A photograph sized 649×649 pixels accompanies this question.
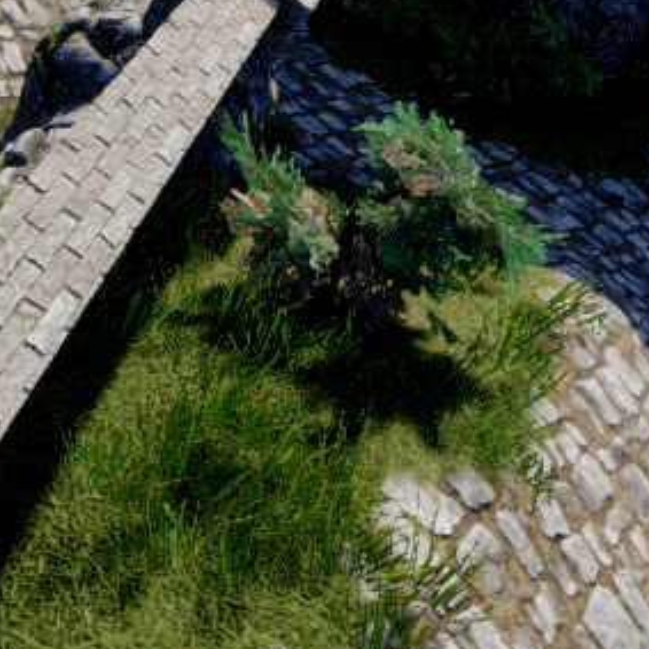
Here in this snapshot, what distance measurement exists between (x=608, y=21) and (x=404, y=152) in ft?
25.1

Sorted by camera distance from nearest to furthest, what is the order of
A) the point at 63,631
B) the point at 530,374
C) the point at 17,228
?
the point at 63,631
the point at 17,228
the point at 530,374

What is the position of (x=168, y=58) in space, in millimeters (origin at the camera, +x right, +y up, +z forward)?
(-920, 1461, 4420)

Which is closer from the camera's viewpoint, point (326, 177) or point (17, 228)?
point (17, 228)

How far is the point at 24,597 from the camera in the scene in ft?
9.32

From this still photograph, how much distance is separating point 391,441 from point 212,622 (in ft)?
5.03

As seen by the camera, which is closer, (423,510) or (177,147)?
(423,510)

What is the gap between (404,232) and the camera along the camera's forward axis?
4662 mm

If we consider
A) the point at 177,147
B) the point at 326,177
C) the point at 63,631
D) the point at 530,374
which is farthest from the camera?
the point at 326,177

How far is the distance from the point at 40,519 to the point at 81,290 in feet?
3.63

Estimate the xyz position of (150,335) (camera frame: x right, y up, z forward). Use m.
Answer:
(-1.06, -0.08, 4.39)

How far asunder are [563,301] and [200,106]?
2.88 m

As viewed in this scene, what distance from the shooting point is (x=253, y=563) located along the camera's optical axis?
3169 millimetres

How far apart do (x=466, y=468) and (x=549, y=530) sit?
59 cm

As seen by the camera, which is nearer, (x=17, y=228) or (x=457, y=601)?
(x=17, y=228)

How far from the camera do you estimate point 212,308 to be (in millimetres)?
4560

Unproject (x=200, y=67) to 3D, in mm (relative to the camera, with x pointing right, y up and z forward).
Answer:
(-764, 1452, 4583)

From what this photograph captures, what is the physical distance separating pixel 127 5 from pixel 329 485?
4276 millimetres

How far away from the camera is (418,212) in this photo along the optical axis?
4.73m

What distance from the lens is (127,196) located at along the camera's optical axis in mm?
3545

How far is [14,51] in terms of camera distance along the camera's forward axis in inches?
303

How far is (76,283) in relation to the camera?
3.04 metres

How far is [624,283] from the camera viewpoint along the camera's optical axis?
756cm
